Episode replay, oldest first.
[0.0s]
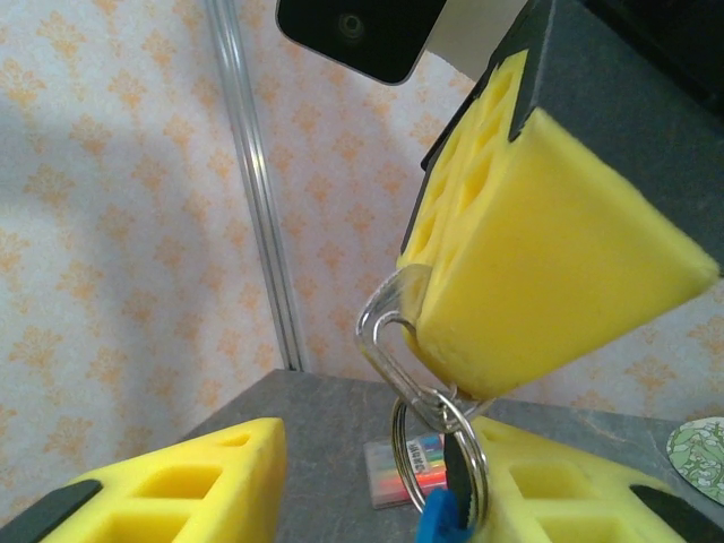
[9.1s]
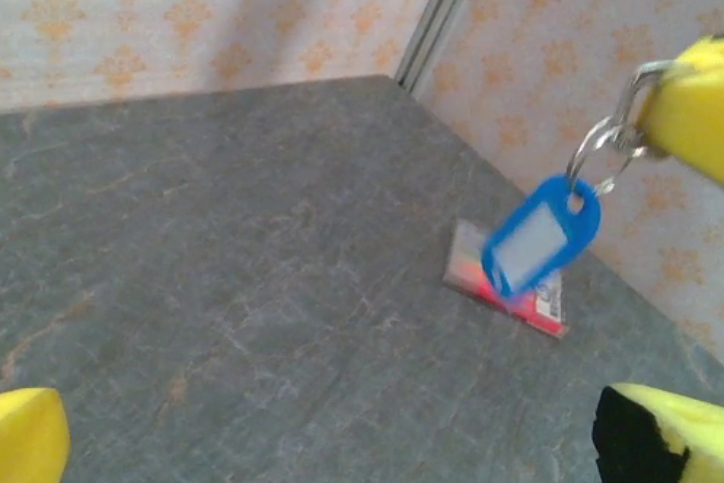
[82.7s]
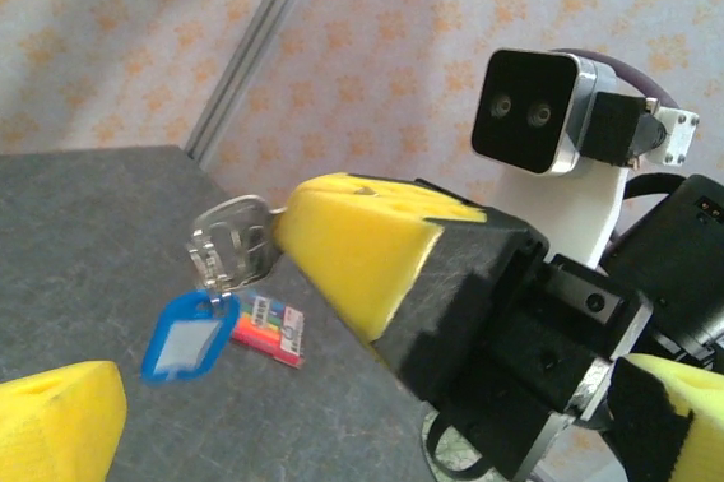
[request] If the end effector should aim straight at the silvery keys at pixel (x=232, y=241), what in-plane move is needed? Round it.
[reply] 3 cm left, 1 cm up.
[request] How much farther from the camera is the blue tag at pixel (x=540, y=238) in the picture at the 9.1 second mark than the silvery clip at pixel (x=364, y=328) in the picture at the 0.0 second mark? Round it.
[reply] 10 cm.
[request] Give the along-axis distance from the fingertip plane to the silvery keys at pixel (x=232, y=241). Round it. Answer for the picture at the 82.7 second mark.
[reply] ~4 cm.
